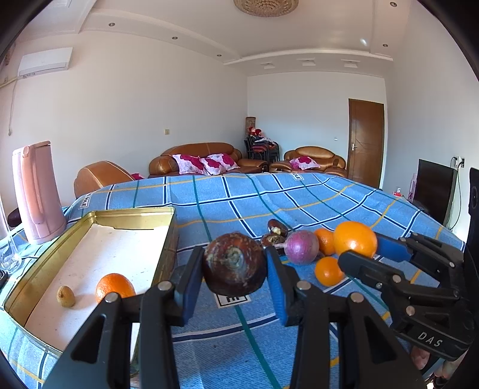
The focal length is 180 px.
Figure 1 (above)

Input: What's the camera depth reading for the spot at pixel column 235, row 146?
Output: Around 423.4 cm.
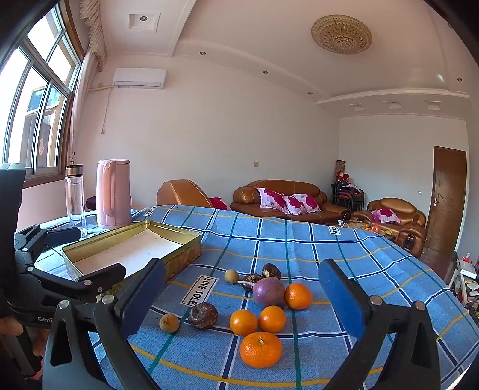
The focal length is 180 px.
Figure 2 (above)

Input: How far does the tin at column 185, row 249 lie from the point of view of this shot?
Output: Around 35.6 cm.
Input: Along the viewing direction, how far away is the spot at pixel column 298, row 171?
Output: Around 361.0 cm.
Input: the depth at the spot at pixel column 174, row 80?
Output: Around 216.7 cm.
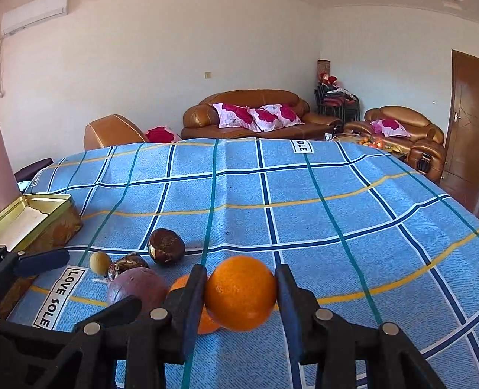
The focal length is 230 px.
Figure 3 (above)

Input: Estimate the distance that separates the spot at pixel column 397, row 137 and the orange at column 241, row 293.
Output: Around 332.3 cm.
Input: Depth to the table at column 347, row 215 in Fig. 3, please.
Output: Around 26.6 cm.
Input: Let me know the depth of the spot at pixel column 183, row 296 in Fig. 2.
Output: Around 26.5 cm.
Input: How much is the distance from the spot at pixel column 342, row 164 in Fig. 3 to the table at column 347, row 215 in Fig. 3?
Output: Around 12.8 cm.
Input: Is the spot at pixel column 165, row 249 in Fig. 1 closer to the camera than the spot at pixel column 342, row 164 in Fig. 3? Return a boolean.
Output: True
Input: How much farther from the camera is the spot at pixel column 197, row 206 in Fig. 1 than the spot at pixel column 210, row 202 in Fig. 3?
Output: 9.2 cm.
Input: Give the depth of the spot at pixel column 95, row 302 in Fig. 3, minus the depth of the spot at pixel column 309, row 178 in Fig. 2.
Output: -363.8 cm.
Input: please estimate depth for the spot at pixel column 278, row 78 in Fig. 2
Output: Around 281.2 cm.
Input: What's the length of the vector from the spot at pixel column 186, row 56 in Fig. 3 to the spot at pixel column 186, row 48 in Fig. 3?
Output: Around 10.8 cm.
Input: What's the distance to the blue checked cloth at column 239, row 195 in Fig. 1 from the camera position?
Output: Around 45.6 cm.
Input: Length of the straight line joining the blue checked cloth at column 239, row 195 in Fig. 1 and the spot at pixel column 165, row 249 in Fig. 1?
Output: Around 28.1 cm.
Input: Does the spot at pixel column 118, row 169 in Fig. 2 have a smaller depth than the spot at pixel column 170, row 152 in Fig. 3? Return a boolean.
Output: False
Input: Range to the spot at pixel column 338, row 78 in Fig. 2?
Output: Around 239.7 cm.
